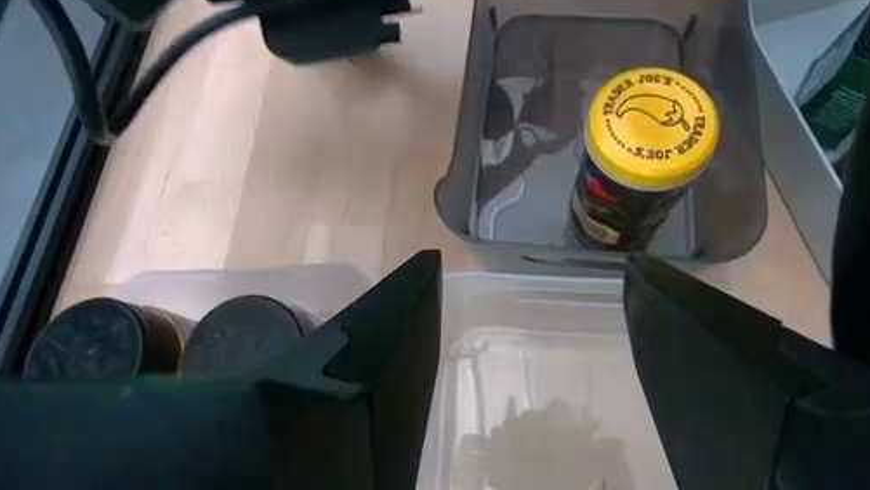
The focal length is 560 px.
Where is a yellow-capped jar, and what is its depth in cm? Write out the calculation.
Pixel: (650, 131)
Opposite edges: (586, 150), (700, 171)
Apparent span = √((700 - 586)² + (171 - 150)²) = 116 px
Physical span ≈ 4.3 cm
Distance = focal length × physical span / apparent span = 560 × 4.3 / 116 = 20.8 cm
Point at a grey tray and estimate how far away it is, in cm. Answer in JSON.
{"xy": [612, 9], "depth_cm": 36.9}
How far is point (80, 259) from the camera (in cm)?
33.9
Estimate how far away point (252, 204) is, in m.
0.34
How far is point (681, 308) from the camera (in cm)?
8.0
